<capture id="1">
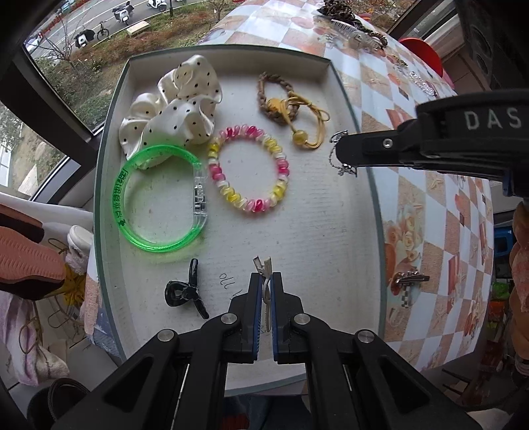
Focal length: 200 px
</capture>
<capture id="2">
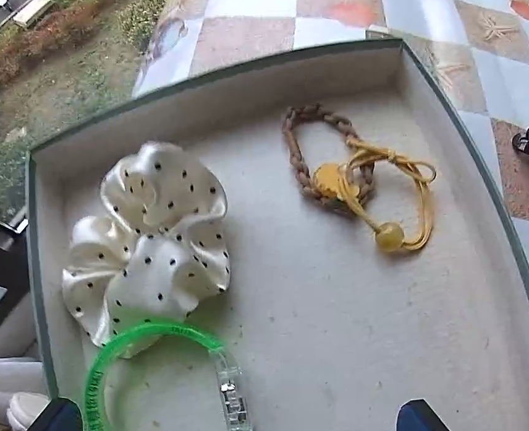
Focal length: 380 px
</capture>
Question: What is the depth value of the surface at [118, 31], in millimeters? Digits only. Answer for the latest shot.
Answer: 1468

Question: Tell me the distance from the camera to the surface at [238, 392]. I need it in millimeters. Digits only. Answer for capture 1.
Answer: 111

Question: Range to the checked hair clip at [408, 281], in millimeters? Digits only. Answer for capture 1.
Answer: 186

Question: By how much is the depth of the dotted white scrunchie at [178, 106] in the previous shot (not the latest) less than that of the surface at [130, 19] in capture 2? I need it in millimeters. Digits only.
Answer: 1380

